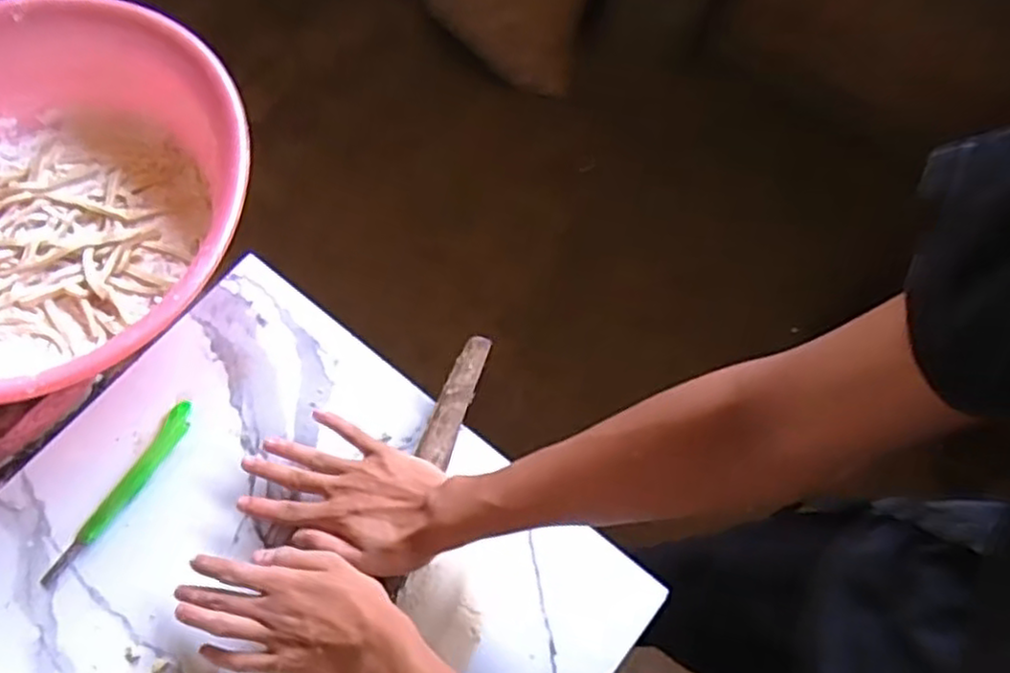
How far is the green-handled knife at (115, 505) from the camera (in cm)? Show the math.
Edge pixels: (188, 400), (44, 588)
True span across the view ≈ 20.7 cm
Span in the image = √((188 - 44)² + (588 - 400)²) = 237 px
Focal length ≈ 710 px
Depth = focal length · true span / span in the image = 710 · 20.7 / 237 = 62.0 cm
